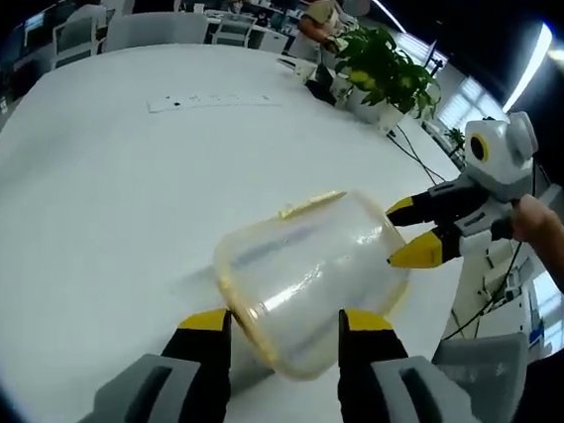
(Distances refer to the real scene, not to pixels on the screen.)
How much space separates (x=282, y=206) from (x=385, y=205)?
0.213 m

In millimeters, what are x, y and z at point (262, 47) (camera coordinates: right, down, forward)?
(-310, -2445, 2408)

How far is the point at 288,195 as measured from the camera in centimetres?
27.4

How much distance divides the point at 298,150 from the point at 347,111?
39.6 cm

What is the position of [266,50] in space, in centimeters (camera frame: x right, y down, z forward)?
(-25.6, -244.5, 248.4)

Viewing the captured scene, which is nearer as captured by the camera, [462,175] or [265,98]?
[462,175]

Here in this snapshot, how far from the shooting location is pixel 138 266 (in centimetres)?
15.2

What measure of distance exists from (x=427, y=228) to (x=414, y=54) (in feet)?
20.303

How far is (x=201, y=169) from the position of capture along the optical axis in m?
0.244

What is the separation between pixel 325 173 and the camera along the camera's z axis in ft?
1.101

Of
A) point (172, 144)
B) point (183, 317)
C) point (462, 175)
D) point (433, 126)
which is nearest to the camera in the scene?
point (183, 317)

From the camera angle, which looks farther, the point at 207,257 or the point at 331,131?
the point at 331,131

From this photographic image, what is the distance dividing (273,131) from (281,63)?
2.026 feet

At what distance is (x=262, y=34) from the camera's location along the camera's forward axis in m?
2.256

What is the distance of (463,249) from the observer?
0.398 feet

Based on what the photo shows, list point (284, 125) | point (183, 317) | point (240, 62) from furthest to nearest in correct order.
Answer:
point (240, 62)
point (284, 125)
point (183, 317)

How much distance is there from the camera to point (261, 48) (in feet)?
7.948

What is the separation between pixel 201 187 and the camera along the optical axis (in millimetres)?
229

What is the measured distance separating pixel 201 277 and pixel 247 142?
216mm

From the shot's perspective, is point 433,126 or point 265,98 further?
point 433,126

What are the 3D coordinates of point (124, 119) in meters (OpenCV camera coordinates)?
(-0.255, -0.149, 0.243)

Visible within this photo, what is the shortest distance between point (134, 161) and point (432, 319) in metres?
0.490

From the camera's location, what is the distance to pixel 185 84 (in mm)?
363
